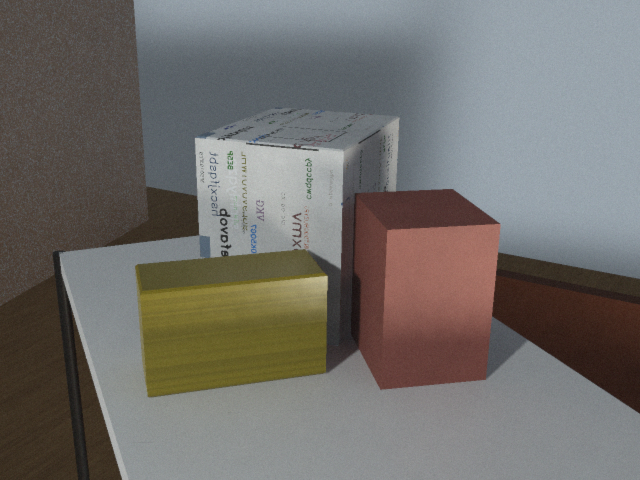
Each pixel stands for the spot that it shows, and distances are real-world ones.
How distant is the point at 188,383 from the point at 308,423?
5.7cm

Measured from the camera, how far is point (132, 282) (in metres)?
0.44

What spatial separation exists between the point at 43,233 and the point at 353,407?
14.615ft

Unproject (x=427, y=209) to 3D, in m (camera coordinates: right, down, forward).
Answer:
(0.048, -0.014, 0.333)

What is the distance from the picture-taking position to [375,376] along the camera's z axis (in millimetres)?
337

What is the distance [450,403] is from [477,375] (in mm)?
25

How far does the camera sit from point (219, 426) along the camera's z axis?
30.2 centimetres

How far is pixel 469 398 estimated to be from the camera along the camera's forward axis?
324 mm

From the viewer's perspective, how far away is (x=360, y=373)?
344mm

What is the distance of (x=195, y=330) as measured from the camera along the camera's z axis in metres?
0.32

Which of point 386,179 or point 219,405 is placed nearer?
point 219,405

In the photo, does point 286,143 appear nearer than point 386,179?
Yes

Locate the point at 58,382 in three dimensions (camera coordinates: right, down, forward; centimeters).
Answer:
(-118.0, 64.3, 337.9)

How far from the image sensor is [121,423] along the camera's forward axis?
0.30 meters

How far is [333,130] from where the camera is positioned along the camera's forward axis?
378mm

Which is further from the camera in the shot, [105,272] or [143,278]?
[105,272]

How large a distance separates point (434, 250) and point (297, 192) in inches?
2.92
